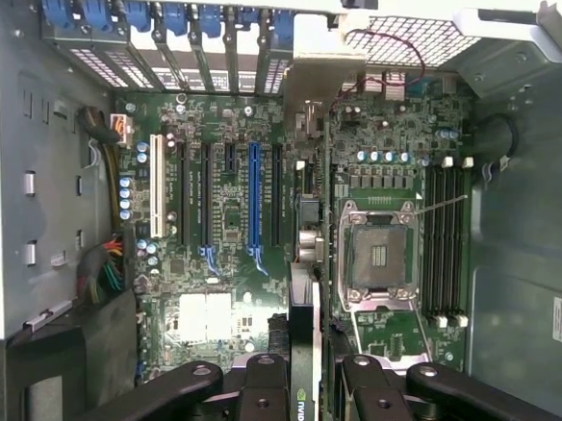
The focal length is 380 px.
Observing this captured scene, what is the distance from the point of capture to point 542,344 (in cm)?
26.9

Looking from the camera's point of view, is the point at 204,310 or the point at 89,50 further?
the point at 204,310

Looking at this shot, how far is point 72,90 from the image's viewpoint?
25.8 centimetres

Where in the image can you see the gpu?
(307, 306)

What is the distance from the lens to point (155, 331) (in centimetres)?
33.3

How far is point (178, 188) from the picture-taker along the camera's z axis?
33.2 centimetres

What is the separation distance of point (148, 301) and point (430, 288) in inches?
10.21

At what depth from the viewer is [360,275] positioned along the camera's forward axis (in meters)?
0.35

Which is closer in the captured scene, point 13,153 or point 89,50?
point 13,153

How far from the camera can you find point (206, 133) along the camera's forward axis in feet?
1.09

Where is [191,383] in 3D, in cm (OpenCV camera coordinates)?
(-2.2, 4.2, 9.2)

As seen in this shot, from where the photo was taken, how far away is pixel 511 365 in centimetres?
30.2

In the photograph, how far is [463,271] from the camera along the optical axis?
1.178 feet

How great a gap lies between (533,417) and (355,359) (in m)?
0.04

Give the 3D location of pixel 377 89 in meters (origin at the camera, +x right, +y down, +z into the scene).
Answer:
(0.081, -0.101, 0.316)

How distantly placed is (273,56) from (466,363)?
13.08 inches

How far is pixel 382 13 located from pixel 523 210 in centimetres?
19.7

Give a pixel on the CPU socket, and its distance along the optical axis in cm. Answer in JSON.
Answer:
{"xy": [376, 259], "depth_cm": 35.0}

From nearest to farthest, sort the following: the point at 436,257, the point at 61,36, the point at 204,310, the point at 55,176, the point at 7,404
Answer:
the point at 7,404 < the point at 61,36 < the point at 55,176 < the point at 204,310 < the point at 436,257
